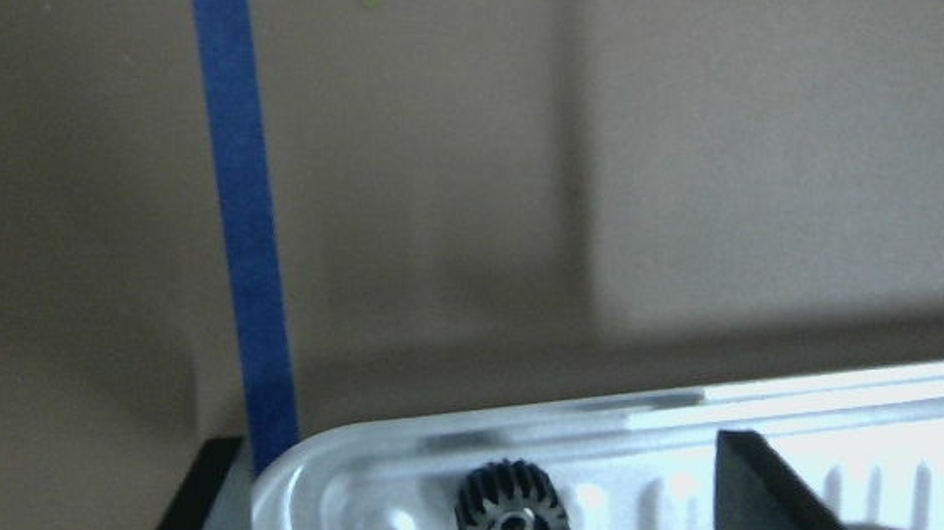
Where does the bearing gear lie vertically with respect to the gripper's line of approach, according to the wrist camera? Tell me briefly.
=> 0.3 inches down.
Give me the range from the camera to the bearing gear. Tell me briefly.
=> Maybe 6.0 inches.
